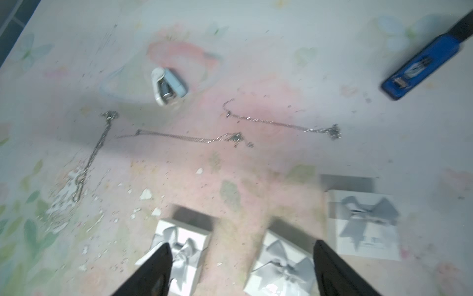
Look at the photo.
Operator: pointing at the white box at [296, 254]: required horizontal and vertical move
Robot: Right: 7.2 cm, down: 11.4 cm.
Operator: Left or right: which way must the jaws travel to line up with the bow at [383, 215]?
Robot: Right.
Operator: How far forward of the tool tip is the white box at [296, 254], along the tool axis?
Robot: About 7.4 cm.
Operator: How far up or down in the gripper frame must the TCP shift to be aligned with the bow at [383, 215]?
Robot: Down: 6.9 cm.
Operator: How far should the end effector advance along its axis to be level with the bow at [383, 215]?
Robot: About 9.2 cm.
